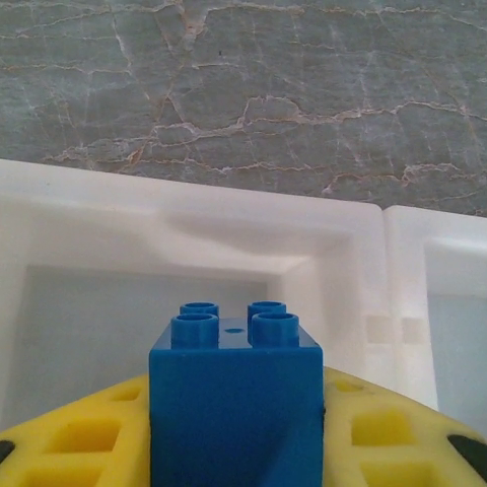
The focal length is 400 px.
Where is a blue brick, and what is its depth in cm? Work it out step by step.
Location: (235, 406)
Edge pixels: (150, 397), (323, 397)
Apparent size = 323 - 150 = 173 px
Actual size ≈ 3.1 cm
Depth = focal length × actual size / apparent size = 400 × 3.1 / 173 = 7.2 cm
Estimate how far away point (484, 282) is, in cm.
16.4
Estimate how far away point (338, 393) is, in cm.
7.8
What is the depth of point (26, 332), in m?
0.150
